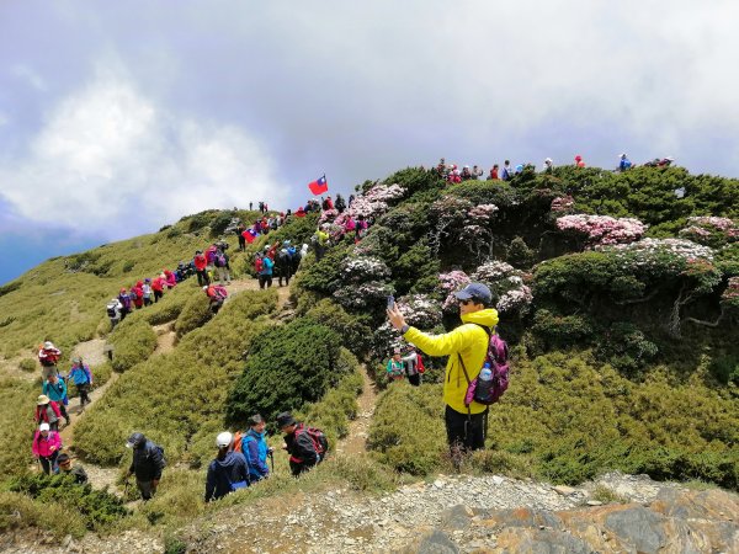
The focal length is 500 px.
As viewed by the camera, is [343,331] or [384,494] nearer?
[384,494]

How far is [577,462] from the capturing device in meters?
7.85

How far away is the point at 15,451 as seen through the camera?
44.1 ft

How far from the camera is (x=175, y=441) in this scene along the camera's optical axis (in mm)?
14391

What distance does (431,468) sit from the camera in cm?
738

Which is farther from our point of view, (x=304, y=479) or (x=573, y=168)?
(x=573, y=168)

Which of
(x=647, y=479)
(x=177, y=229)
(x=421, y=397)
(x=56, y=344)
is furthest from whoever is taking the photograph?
(x=177, y=229)

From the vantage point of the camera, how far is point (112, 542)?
659 cm

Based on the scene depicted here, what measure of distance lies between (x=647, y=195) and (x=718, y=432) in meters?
11.7

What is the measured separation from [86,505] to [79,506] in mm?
92

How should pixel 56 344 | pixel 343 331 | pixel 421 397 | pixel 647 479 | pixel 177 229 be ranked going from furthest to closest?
1. pixel 177 229
2. pixel 56 344
3. pixel 343 331
4. pixel 421 397
5. pixel 647 479

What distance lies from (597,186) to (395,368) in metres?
13.1

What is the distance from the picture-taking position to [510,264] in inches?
812

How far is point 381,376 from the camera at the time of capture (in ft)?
53.6

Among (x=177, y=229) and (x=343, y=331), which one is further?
(x=177, y=229)

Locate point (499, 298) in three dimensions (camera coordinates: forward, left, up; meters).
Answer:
(17.34, -4.50, -0.75)

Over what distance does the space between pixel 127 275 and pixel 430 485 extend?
141 feet

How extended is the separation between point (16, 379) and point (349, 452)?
14240 millimetres

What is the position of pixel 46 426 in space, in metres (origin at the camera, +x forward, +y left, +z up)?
(10.93, 7.06, -3.27)

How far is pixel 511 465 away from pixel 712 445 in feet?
27.7

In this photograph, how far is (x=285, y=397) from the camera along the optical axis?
14797 millimetres

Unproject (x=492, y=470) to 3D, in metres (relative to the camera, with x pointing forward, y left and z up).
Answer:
(7.21, -1.76, -2.79)

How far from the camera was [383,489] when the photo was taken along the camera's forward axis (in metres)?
6.73
